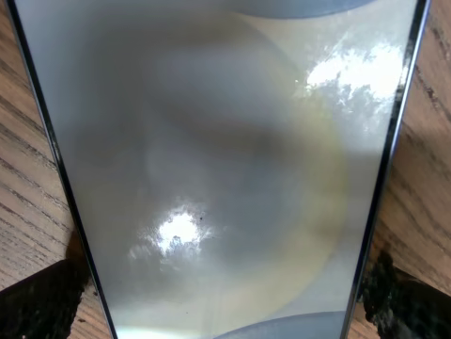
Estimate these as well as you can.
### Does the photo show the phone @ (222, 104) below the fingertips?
no

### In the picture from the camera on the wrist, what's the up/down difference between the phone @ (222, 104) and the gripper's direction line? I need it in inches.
up by 2.2in

